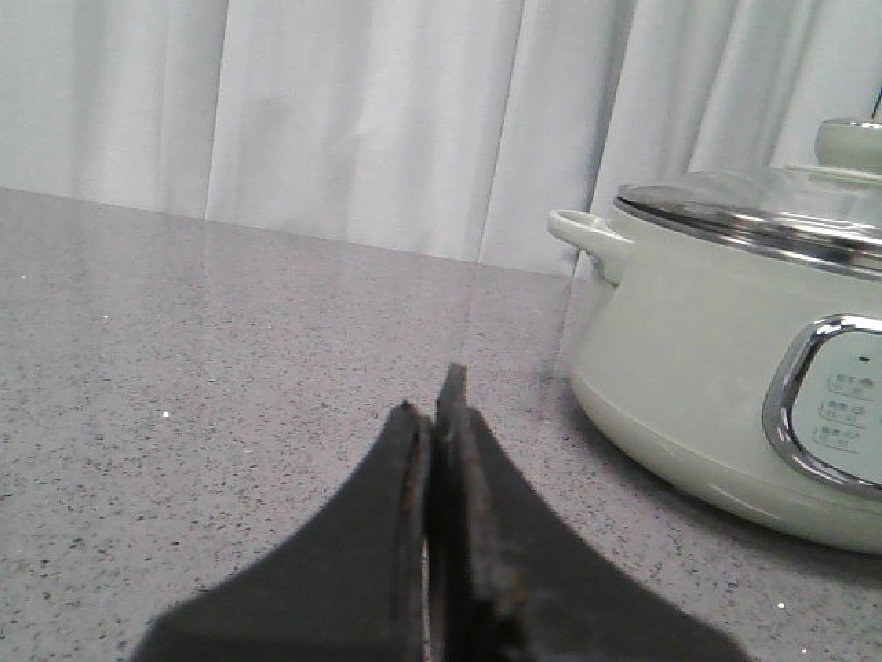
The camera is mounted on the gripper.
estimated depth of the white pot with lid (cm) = 30
